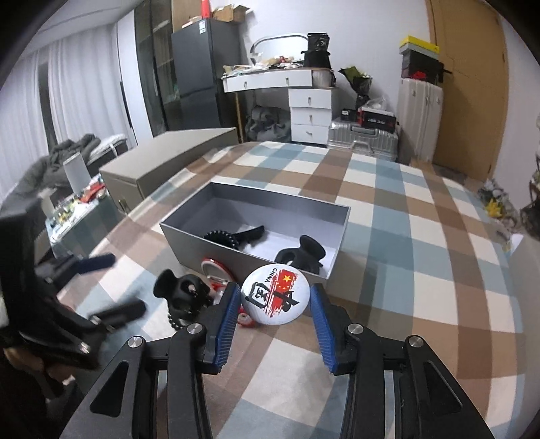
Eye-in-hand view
Quick one: depth of the black toothed clip near (233, 236)? 246 mm.
Depth reading at the round white badge near (275, 295)? 115 mm.
Tell me how far into the scene the surface at (240, 242) sits, measured from the camera. 261 mm.
For this image, determine the depth of the surface at (267, 284). 119 mm.
